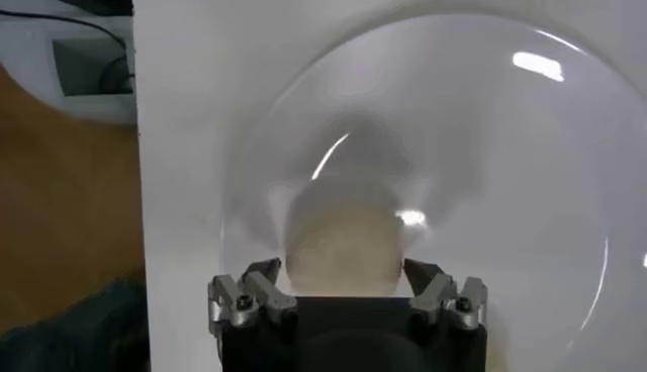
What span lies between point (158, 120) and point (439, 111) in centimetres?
20.5

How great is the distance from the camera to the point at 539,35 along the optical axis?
0.21m

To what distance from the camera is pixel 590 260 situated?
240mm

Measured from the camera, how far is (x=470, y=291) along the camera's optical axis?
6.42 inches

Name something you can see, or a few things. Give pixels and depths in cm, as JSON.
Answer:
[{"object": "baozi", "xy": [344, 248], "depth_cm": 24.3}]

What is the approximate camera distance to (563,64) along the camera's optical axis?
219mm

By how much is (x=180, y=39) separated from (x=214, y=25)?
2.7 cm

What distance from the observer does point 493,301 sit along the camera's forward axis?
0.808 ft

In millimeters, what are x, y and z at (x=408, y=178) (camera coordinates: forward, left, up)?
(238, -59, 6)

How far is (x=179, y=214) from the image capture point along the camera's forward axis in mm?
252

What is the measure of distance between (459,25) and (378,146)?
93mm

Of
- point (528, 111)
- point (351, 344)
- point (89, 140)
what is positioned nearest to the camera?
point (351, 344)

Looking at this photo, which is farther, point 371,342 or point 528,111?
point 528,111

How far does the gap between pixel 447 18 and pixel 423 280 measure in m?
0.17

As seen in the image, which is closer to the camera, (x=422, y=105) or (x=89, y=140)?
(x=422, y=105)

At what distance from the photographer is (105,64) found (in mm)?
787

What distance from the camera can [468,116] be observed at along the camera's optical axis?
9.06 inches

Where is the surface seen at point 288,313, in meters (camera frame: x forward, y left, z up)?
(0.149, 0.017, -0.057)
